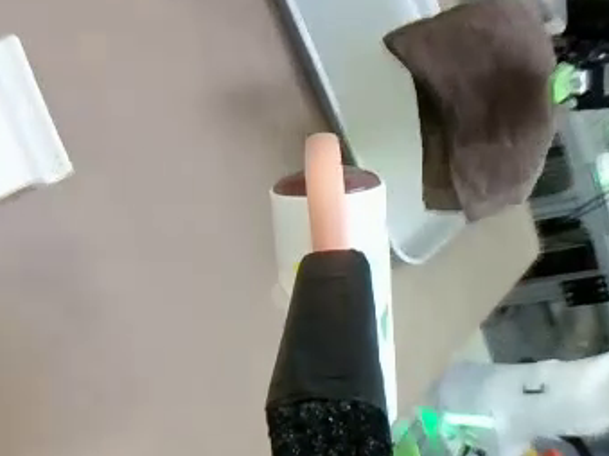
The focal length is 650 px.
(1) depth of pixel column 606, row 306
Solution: 2154 millimetres
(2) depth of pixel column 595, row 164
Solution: 1960 millimetres
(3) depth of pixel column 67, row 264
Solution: 433 millimetres
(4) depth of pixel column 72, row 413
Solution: 411 millimetres
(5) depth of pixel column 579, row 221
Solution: 2079 millimetres
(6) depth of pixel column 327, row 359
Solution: 109 millimetres
